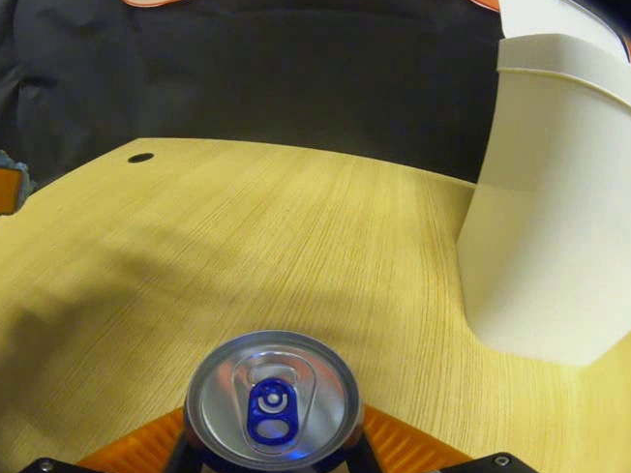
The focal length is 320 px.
1. What's the camera depth reading for the spot at pixel column 382, row 70?
Around 0.415 m.
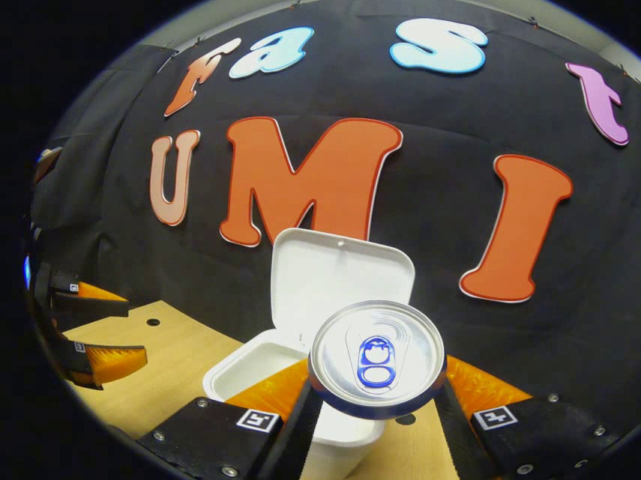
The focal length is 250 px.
2. What's the camera depth reading for the spot at pixel column 192, row 340?
Around 0.620 m.
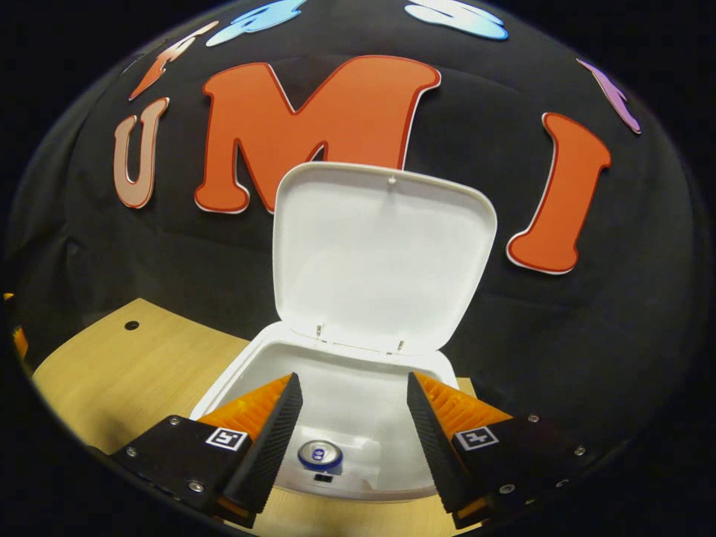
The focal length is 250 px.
3. What's the camera depth reading for the spot at pixel column 471, row 207?
Around 0.166 m.
